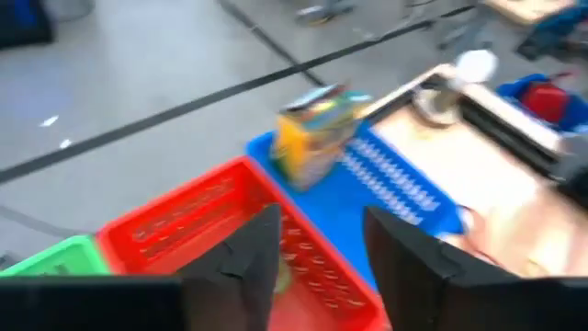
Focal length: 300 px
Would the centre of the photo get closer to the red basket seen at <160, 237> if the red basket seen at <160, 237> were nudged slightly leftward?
no
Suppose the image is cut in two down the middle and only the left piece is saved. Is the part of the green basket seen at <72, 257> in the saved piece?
yes
